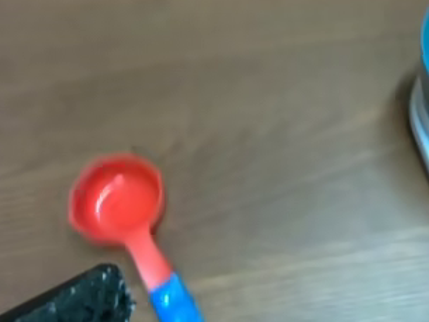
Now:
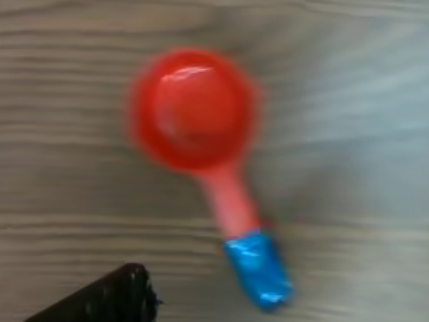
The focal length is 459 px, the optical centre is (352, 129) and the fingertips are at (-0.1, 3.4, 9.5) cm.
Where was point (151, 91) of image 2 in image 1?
[84, 192]
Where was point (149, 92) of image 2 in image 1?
[83, 192]
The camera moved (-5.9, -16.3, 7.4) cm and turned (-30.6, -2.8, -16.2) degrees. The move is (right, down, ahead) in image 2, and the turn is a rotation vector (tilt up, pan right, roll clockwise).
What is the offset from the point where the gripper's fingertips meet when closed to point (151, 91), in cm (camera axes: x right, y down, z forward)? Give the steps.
Match in image 1: (84, 192)
Lens distortion: small
Corrected for the turn = (84, 192) rotated by (30.6, 2.8, 16.2) degrees = (113, -144)
Disparity in y = -144 - 91 = -235 px
Pixels from centre = -144 - 129 = -273 px
Depth = (focal length · move down - pixels from centre · move ahead) / disparity = (459 · (-16.3) - (-273) · 7.4) / (-235) = (-7481.7 - (-2020.2)) / (-235) = -5461.5 / (-235) = 23.2 cm
Right of the camera = (x - centre x) · depth / focal length = (151 - 352) · 23.2 / 459 = -10.2 cm
Down from the camera = (y - centre y) · depth / focal length = (91 - 129) · 23.2 / 459 = -1.9 cm
Offset = (right, down, depth) - fingertips = (-10.2, -1.9, 23.2) - (-0.1, 3.4, 9.5) = (-10.1, -5.3, 13.7) cm
Would the fingertips close on that exact spot? no
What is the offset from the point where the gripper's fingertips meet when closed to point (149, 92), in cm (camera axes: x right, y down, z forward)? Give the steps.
Match in image 1: (83, 192)
Lens distortion: small
Corrected for the turn = (83, 192) rotated by (30.6, 2.8, 16.2) degrees = (112, -145)
Disparity in y = -145 - 92 = -237 px
Pixels from centre = -145 - 129 = -274 px
Depth = (focal length · move down - pixels from centre · move ahead) / disparity = (459 · (-16.3) - (-274) · 7.4) / (-237) = (-7481.7 - (-2027.6)) / (-237) = -5454.1 / (-237) = 23.0 cm
Right of the camera = (x - centre x) · depth / focal length = (149 - 352) · 23.0 / 459 = -10.2 cm
Down from the camera = (y - centre y) · depth / focal length = (92 - 129) · 23.0 / 459 = -1.9 cm
Offset = (right, down, depth) - fingertips = (-10.2, -1.9, 23.0) - (-0.1, 3.4, 9.5) = (-10.1, -5.3, 13.5) cm
Would the fingertips close on that exact spot? no
